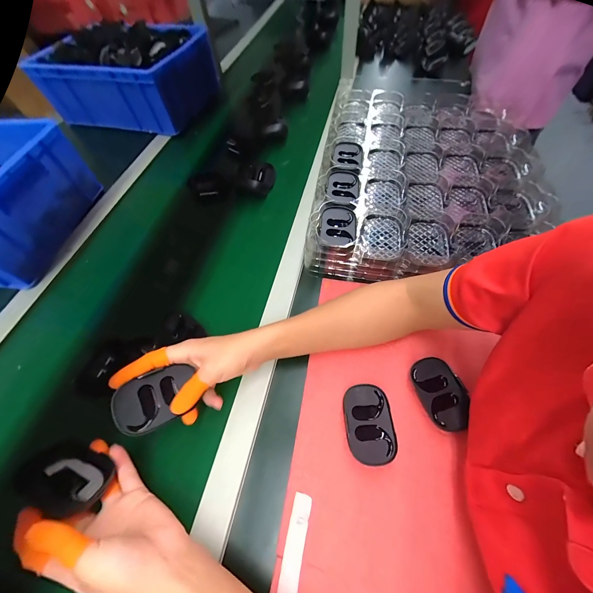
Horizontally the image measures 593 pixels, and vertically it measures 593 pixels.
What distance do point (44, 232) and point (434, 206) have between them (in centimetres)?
73.1

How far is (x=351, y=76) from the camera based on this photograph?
2.900 feet

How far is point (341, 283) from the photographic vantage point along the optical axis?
44.5cm

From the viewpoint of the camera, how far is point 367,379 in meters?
0.37

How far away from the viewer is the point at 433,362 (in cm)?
35.6

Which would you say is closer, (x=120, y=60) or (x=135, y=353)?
(x=135, y=353)

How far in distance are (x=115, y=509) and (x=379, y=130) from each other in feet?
2.54

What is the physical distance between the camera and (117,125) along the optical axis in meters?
0.76

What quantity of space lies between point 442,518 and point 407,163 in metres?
0.55

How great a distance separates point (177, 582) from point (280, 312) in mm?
386

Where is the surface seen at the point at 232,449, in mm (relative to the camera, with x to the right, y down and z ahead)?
(-90, 215, 373)

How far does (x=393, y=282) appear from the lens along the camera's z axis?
13.92 inches

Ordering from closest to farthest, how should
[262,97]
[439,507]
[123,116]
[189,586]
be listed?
[189,586] < [439,507] < [123,116] < [262,97]

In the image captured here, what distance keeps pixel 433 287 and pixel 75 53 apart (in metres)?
1.05

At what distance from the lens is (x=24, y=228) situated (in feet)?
1.56

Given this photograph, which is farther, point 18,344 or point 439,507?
point 18,344

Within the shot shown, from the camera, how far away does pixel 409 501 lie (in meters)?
0.29

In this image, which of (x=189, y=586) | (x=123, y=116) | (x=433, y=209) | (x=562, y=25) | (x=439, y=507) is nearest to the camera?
(x=189, y=586)

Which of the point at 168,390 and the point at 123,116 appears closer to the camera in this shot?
the point at 168,390

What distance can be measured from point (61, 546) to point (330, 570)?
248 mm

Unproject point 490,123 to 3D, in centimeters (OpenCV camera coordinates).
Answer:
(43.0, -38.3, 58.9)

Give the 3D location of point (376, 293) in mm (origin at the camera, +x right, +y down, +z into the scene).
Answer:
(105, -4, 350)

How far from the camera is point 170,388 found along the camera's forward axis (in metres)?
0.32
